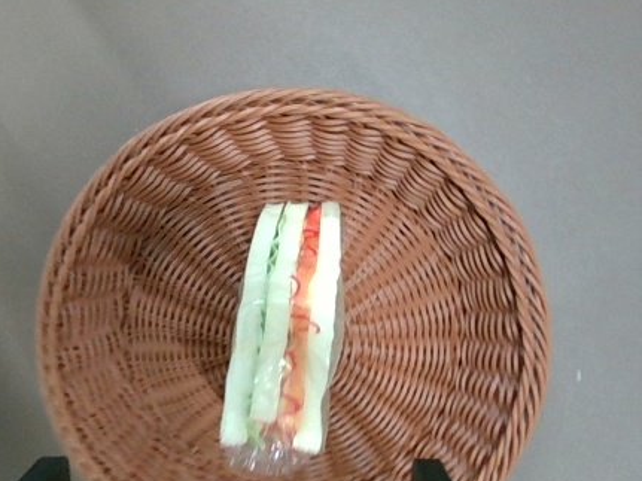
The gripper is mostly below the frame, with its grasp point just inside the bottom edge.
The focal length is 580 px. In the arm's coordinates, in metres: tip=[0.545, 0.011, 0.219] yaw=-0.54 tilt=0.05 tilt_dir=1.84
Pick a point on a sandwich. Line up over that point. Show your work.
Sandwich: pixel (288, 326)
Where the gripper would land: (269, 362)
Offset right in the image ≈ 0.009 m
Offset up in the image ≈ 0.015 m
Image right, in the arm's axes = (cos(yaw), sin(yaw)) = (cos(-0.54), sin(-0.54)) = (0.858, -0.514)
Image up, in the arm's axes = (-sin(yaw), cos(yaw)) = (0.514, 0.858)
Move = offset right × image right + offset up × image up = 0.009 × (0.858, -0.514) + 0.015 × (0.514, 0.858) = (0.015, 0.008) m
Target = tip + move = (0.545, 0.011) + (0.015, 0.008) = (0.560, 0.019) m
Distance to move = √(0.015² + 0.008²) = 0.017 m
Lined up before moving (within 0.02 m)? 0.017 < 0.02, so yes
